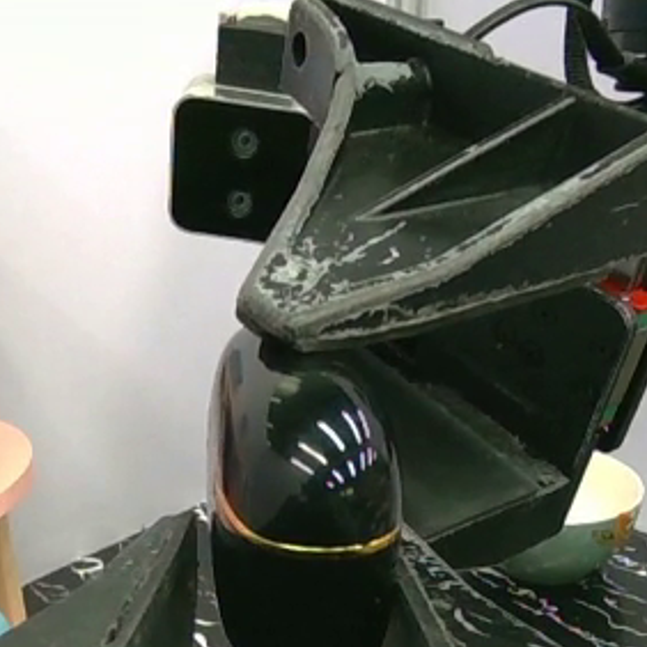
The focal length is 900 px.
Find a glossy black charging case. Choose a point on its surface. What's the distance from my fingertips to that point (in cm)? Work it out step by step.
Where the fingertips would meet: pixel (280, 544), depth: about 14.9 cm
Glossy black charging case: pixel (299, 535), depth: about 10.6 cm
Ahead = object depth - fingertip depth = 10.6 - 14.9 = -4.3 cm
Right of the fingertips: about 0.3 cm
Down from the fingertips: about -0.7 cm
Total distance = sqrt(ahead^2 + right^2 + down^2) = sqrt((-4.3)^2 + 0.3^2 + (-0.7)^2) = 4.4 cm
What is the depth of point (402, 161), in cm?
16.1
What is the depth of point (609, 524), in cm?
69.5
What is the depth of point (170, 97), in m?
0.741
